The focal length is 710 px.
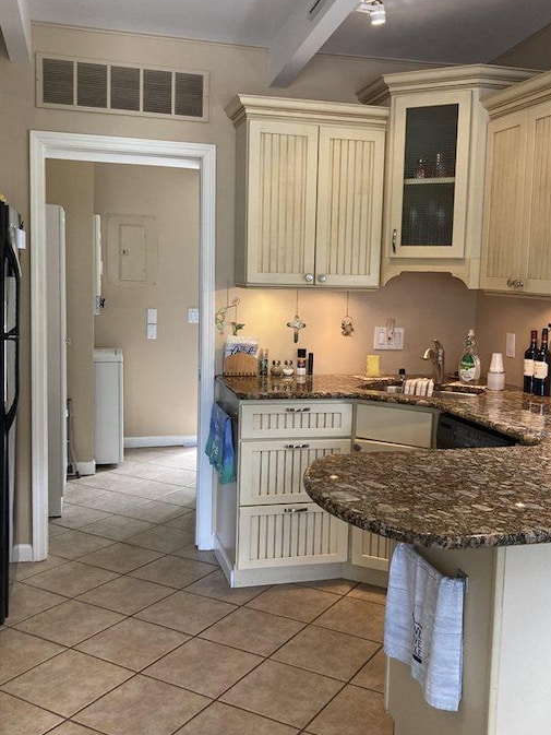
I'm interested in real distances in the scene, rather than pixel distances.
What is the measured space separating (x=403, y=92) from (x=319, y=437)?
1744 mm

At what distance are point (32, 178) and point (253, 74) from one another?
4.11 feet

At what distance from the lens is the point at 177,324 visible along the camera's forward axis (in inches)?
241

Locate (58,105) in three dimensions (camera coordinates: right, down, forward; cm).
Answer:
(-106, -128, 348)

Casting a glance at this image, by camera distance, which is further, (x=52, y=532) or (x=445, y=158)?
(x=52, y=532)

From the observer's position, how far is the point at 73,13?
331cm

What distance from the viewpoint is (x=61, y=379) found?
13.9 ft

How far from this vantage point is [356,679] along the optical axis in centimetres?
264

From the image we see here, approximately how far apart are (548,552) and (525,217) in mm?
1827

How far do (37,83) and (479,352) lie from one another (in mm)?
2719

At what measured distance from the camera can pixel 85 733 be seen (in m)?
2.33

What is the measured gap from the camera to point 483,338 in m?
3.99

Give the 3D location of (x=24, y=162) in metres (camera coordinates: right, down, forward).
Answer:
(-1.22, -1.00, 3.47)

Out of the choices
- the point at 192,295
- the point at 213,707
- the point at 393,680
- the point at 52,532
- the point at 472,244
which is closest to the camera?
the point at 393,680

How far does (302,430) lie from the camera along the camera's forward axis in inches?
131

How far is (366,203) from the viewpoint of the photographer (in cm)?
357

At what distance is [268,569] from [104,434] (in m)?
2.44

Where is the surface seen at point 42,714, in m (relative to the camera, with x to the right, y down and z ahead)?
(-0.78, 1.15, 2.43)

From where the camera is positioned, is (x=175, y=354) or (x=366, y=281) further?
(x=175, y=354)

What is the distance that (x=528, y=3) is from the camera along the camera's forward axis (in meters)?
3.07

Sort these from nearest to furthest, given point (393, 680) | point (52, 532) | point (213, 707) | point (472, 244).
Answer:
point (393, 680) → point (213, 707) → point (472, 244) → point (52, 532)

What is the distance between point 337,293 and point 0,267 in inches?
71.5
